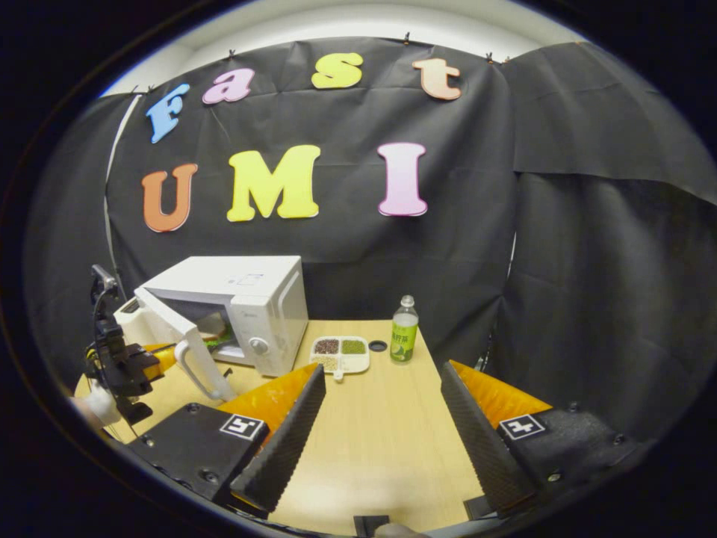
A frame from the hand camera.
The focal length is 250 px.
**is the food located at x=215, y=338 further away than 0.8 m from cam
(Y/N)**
N

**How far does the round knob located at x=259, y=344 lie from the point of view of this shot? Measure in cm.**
Its depth is about 46.7 cm.

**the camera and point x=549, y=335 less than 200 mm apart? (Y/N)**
N

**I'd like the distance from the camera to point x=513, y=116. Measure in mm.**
It's 574 mm away.

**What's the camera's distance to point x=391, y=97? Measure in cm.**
Close to 64.6 cm.

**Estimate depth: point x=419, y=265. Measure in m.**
Roughly 0.835 m from the viewpoint.

